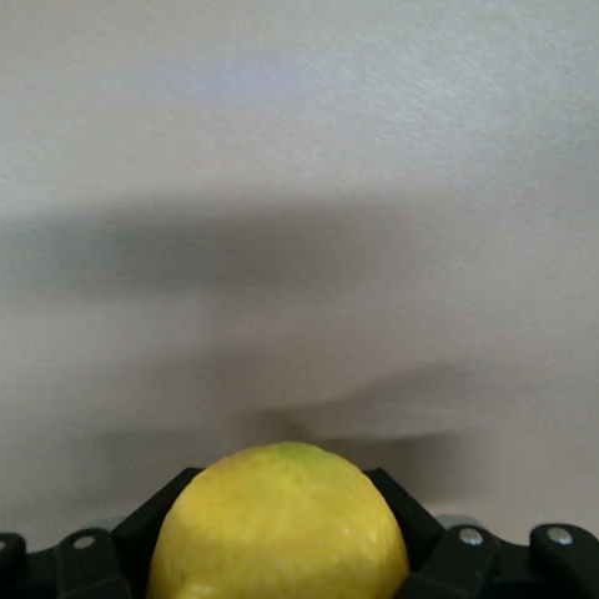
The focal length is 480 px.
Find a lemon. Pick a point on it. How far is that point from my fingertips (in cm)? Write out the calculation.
Where the fingertips would meet: pixel (286, 477), depth ≈ 16.4 cm
Lemon: pixel (278, 544), depth ≈ 10.4 cm
Ahead = object depth - fingertip depth = 10.4 - 16.4 = -6.0 cm
Right of the fingertips ≈ 0.2 cm
Down from the fingertips ≈ -0.7 cm
Distance = sqrt(ahead^2 + right^2 + down^2) = sqrt((-6.0)^2 + 0.2^2 + (-0.7)^2) = 6.0 cm
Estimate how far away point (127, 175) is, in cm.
14.5
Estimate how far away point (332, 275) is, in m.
0.15
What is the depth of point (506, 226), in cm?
14.7
